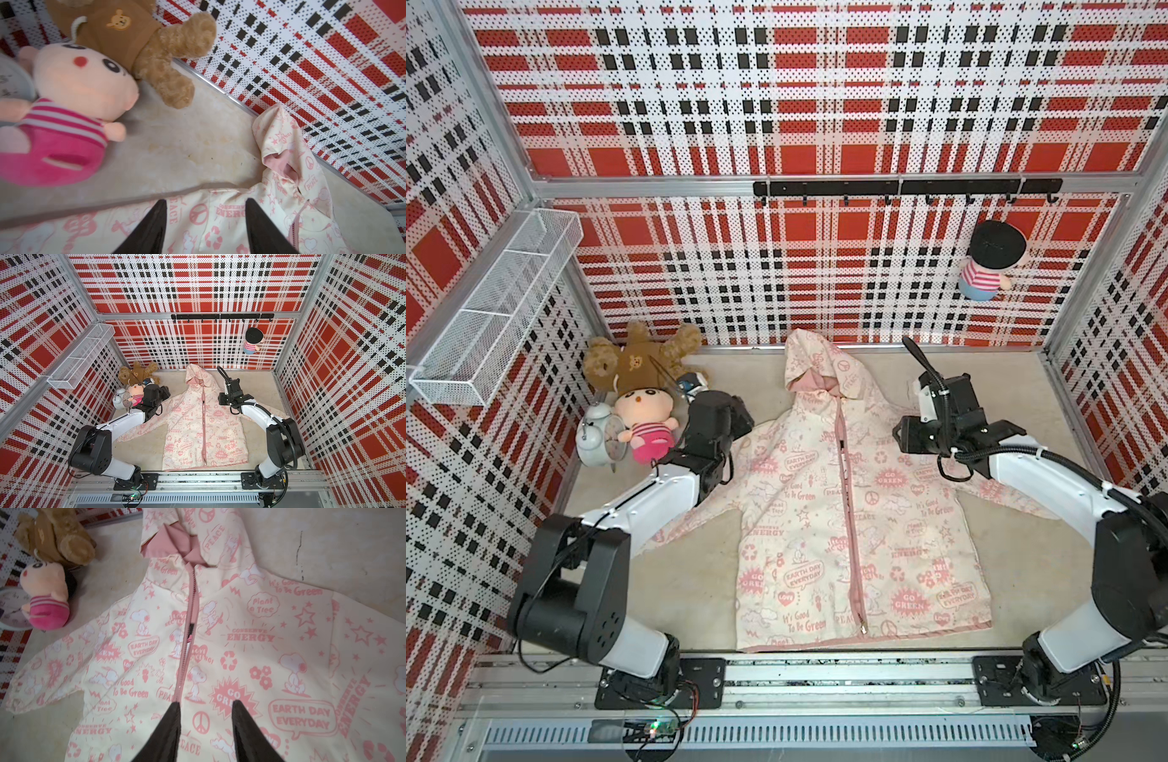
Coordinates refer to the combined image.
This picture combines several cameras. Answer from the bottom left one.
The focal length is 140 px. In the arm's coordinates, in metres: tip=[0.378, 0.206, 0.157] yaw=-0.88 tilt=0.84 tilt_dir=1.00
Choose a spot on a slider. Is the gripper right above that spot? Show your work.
Slider: pixel (191, 631)
Where the gripper would land: (233, 698)
Gap right in the picture ~ -0.073 m
Gap up in the picture ~ 0.107 m
Picture right, in the arm's axes = (cos(yaw), sin(yaw)) = (cos(-0.88), sin(-0.88)) = (0.637, -0.771)
Picture up, in the arm's axes = (-sin(yaw), cos(yaw)) = (0.771, 0.637)
Move = gap right * picture right + gap up * picture up = -0.073 * (0.637, -0.771) + 0.107 * (0.771, 0.637) = (0.036, 0.124) m
New position = tip + move = (0.378, 0.206) + (0.036, 0.124) = (0.414, 0.330) m
Length of the move = sqrt(0.036**2 + 0.124**2) = 0.129 m
Lined up (within 0.02 m)? 0.129 >= 0.02, so no
